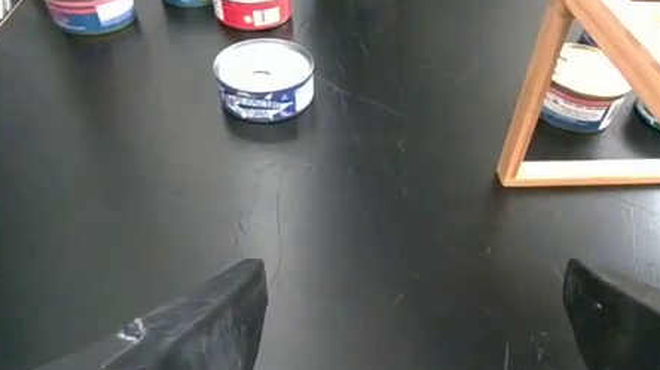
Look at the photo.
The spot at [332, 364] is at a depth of 0.27 m.
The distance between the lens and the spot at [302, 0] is 0.60 m.
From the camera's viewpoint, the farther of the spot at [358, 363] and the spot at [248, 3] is the spot at [248, 3].
